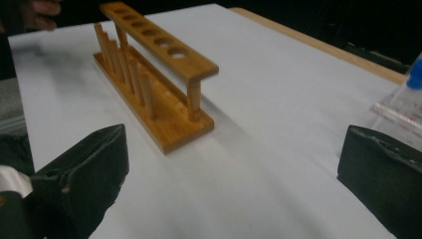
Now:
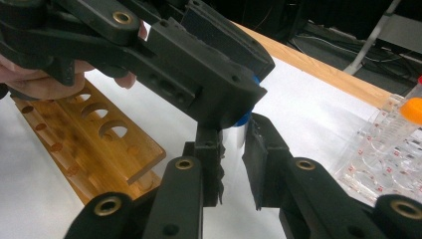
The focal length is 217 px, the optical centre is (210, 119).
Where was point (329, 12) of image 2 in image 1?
[372, 35]
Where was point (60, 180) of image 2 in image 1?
[121, 108]
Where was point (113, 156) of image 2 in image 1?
[178, 65]
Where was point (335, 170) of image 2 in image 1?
hidden
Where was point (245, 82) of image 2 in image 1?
moved
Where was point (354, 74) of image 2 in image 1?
hidden
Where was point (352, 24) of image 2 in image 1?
[397, 48]
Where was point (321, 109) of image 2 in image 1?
[357, 87]
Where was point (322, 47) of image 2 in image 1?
hidden
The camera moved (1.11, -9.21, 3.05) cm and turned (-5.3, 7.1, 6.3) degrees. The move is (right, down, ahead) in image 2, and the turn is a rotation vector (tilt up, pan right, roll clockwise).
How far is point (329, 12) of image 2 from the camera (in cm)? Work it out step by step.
In image 1: (372, 35)
Lens distortion: small
Without the rotation = (372, 35) rotated by (5.3, -7.1, -6.3) degrees = (329, 3)
Shift in y = 3 - 12 = -9 px, too small to triangulate
Estimated depth ≈ 192.5 cm
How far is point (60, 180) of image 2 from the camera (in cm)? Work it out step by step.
In image 1: (121, 108)
Lens distortion: small
Without the rotation = (121, 108) rotated by (5.3, -7.1, -6.3) degrees = (85, 99)
Shift in y = 99 - 180 = -81 px
Pixels from centre = 99 - 119 = -20 px
Depth = (focal length · move down - pixels from centre · move ahead) / shift = (217 · (-9.21) - (-20) · 3.05) / (-81) = (-1998.57 - (-61)) / (-81) = -1937.57 / (-81) = 23.9 cm
